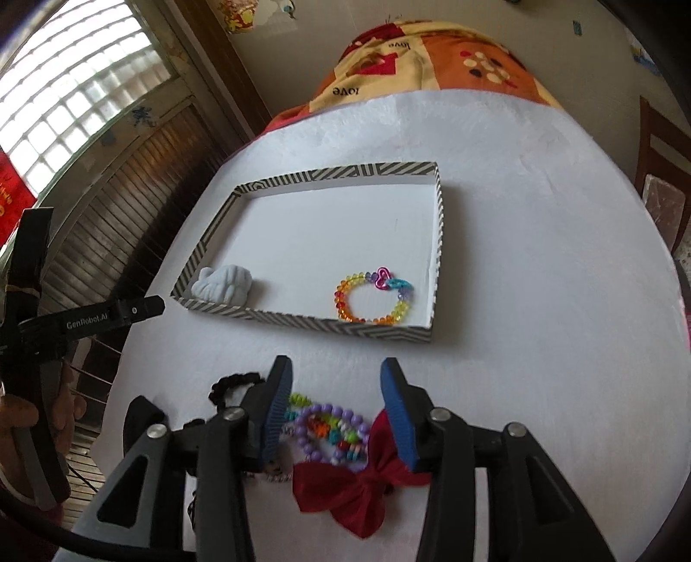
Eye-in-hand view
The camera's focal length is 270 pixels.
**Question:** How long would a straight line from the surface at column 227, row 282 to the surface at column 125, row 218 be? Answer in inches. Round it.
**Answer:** Looks like 15 in.

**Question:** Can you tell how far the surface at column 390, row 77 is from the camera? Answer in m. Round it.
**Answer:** I'd estimate 0.38 m.

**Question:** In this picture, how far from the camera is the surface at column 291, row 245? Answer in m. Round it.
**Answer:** The surface at column 291, row 245 sits about 0.33 m away.

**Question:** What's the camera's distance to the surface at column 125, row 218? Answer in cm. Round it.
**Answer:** The depth is 43 cm.

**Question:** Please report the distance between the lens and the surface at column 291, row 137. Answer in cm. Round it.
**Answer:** It's 44 cm away.

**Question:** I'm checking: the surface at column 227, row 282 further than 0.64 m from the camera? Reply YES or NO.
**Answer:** NO

